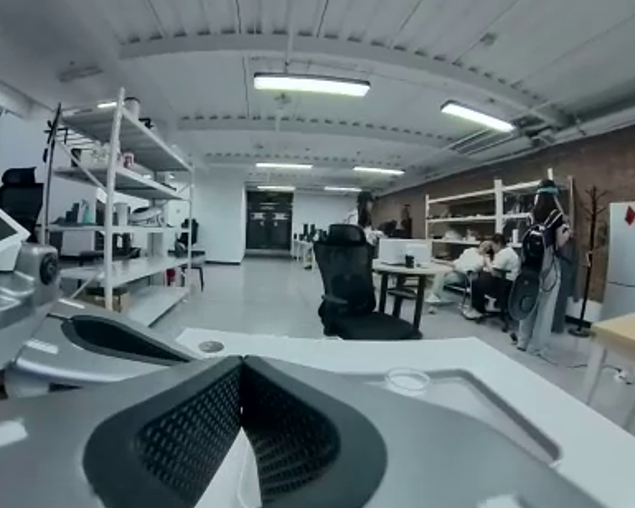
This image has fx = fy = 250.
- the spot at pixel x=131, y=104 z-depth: 131.0 centimetres
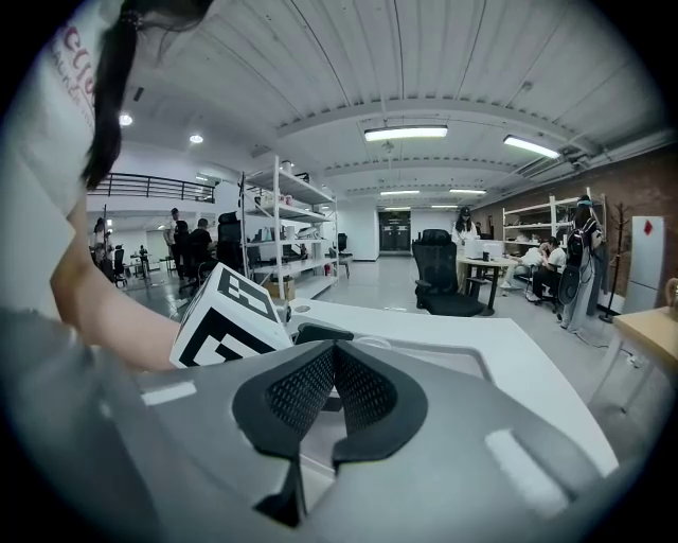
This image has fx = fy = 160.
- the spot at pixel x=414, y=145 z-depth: 240.8 centimetres
